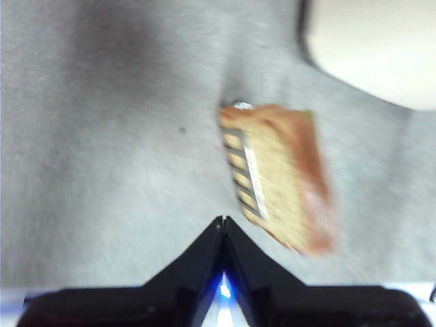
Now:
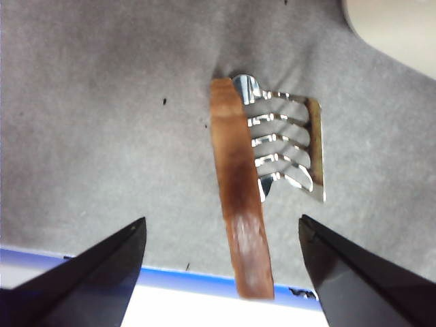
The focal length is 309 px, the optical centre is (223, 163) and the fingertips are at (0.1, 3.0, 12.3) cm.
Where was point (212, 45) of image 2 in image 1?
[215, 81]
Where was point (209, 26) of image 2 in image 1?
[212, 67]
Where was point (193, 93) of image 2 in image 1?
[204, 121]
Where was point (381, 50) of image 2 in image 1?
[336, 77]
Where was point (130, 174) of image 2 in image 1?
[157, 200]
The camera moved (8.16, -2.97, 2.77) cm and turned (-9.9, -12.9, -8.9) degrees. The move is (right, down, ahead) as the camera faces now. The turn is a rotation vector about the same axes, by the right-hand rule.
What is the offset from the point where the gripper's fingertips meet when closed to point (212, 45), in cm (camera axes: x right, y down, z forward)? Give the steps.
Match in image 1: (215, 81)
Lens distortion: small
With the camera's turn undone = (215, 81) rotated by (9.9, 12.9, 8.9) degrees = (306, 23)
Disparity in x = 306 - 212 = 94 px
Pixels from centre = 306 - 223 = 83 px
Depth = (focal length * move right - pixels from centre * move ahead) / disparity = (309 * 8.16 - 83 * 2.77) / 94 = (2521.44 - 229.91) / 94 = 2291.53 / 94 = 24.4 cm
Right of the camera = (x - centre x) * depth / focal length = (212 - 223) * 24.4 / 309 = -0.9 cm
Down from the camera = (y - centre y) * depth / focal length = (45 - 163) * 24.4 / 309 = -9.3 cm
From the fingertips = (right, down, depth) - fingertips = (-0.9, -9.3, 24.4) - (0.1, 3.0, 12.3) = (-1.0, -12.3, 12.1) cm
If I closed now, would that point be between the fingertips? no
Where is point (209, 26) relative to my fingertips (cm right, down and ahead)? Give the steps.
Match in image 1: (212, 67)
Lens distortion: small
With the camera's turn undone = (212, 67) rotated by (9.9, 12.9, 8.9) degrees = (305, 6)
Disparity in x = 305 - 209 = 96 px
Pixels from centre = 305 - 223 = 82 px
Depth = (focal length * move right - pixels from centre * move ahead) / disparity = (309 * 8.16 - 82 * 2.77) / 96 = (2521.44 - 227.14) / 96 = 2294.3 / 96 = 23.9 cm
Right of the camera = (x - centre x) * depth / focal length = (209 - 223) * 23.9 / 309 = -1.1 cm
Down from the camera = (y - centre y) * depth / focal length = (26 - 163) * 23.9 / 309 = -10.6 cm
From the fingertips = (right, down, depth) - fingertips = (-1.1, -10.6, 23.9) - (0.1, 3.0, 12.3) = (-1.2, -13.6, 11.6) cm
If I closed now, would that point be between the fingertips? no
